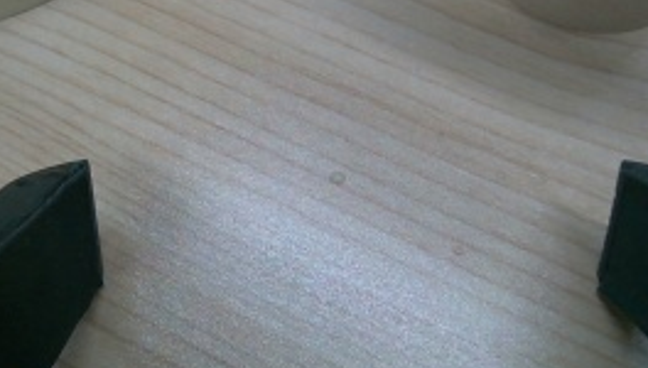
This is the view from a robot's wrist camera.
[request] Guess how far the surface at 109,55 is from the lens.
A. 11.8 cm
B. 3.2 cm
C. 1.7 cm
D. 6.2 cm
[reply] A. 11.8 cm
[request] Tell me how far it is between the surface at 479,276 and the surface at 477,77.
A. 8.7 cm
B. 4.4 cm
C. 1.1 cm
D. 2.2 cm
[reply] B. 4.4 cm
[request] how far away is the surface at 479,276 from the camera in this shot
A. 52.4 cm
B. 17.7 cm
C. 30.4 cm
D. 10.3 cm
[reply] D. 10.3 cm
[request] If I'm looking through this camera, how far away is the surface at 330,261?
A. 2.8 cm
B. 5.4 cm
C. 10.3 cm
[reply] C. 10.3 cm
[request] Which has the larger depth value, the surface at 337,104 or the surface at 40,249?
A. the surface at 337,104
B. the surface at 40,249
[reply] A. the surface at 337,104
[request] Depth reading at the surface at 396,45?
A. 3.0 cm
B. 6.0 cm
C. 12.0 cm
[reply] C. 12.0 cm
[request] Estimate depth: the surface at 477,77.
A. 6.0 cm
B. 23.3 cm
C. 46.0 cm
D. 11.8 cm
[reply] D. 11.8 cm
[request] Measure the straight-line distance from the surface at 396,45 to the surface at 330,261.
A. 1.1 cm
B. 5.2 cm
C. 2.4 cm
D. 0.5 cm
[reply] B. 5.2 cm
